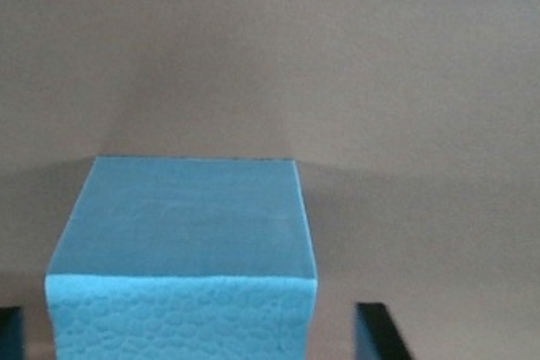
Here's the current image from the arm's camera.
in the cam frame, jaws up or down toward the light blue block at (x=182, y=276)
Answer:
up
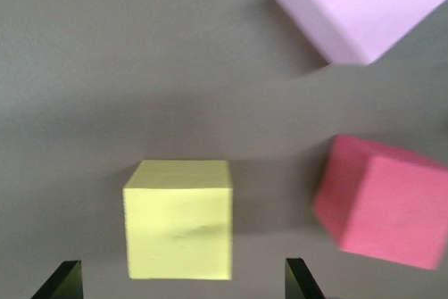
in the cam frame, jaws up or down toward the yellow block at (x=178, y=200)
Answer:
up
